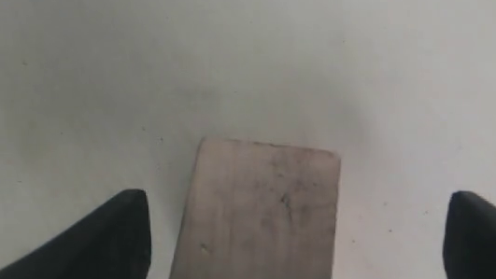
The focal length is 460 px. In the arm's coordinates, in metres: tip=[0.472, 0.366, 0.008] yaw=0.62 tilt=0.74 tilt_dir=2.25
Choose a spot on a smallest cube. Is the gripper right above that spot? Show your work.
Smallest cube: pixel (258, 224)
Going straight down, the gripper lands at: (294, 218)
Gap right in the picture: about -0.009 m
Gap up in the picture: about -0.002 m
Picture right, in the arm's axes = (cos(yaw), sin(yaw)) = (cos(0.62), sin(0.62)) = (0.814, 0.581)
Picture up, in the arm's axes = (-sin(yaw), cos(yaw)) = (-0.581, 0.814)
Move = gap right * picture right + gap up * picture up = -0.009 * (0.814, 0.581) + (-0.002) * (-0.581, 0.814) = (-0.006, -0.007) m
Goal = tip + move = (0.472, 0.366) + (-0.006, -0.007) = (0.466, 0.359) m
Length of the move = sqrt((-0.006)^2 + (-0.007)^2) = 0.009 m
Lined up (within 0.02 m)? 0.009 < 0.02, so yes
